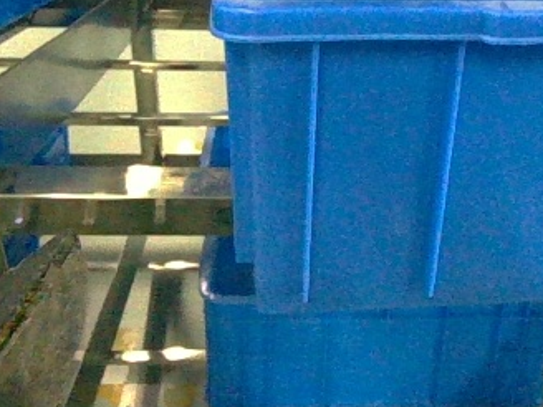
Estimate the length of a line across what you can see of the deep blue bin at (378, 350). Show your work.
True span ≈ 39.7 cm
Edge pixels: (205, 322), (541, 378)
Span in pixels = √((541 - 205)² + (378 - 322)²) = 341 px
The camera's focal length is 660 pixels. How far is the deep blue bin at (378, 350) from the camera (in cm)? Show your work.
Distance = focal length × true span / span in pixels = 660 × 39.7 / 341 = 76.8 cm
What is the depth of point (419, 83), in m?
0.303
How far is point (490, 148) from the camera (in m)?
0.322
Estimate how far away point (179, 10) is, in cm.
119.8
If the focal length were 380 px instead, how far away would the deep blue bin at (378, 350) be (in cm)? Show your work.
Distance = focal length × true span / span in pixels = 380 × 39.7 / 341 = 44.2 cm
